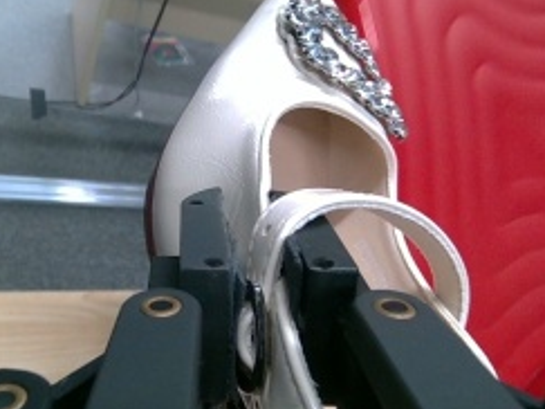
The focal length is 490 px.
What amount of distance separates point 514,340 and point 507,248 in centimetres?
4.7

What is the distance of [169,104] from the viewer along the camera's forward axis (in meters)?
1.812

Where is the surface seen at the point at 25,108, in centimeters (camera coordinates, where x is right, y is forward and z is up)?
(-78.6, 145.8, 30.7)

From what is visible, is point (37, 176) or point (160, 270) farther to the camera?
point (37, 176)

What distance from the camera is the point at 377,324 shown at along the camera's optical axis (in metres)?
0.072

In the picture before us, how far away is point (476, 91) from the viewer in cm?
25.9

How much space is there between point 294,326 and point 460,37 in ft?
0.700

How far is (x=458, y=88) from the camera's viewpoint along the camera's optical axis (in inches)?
9.85

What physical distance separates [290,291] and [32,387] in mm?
49

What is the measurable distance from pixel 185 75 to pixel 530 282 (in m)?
1.868

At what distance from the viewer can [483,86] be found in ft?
0.862

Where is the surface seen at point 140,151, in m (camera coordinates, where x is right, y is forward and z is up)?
(-0.443, 1.582, 0.176)

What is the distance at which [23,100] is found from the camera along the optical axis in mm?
1480

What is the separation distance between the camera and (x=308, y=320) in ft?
0.280

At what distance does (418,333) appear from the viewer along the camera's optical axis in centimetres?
7.0

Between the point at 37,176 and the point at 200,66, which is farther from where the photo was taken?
the point at 200,66

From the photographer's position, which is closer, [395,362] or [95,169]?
[395,362]
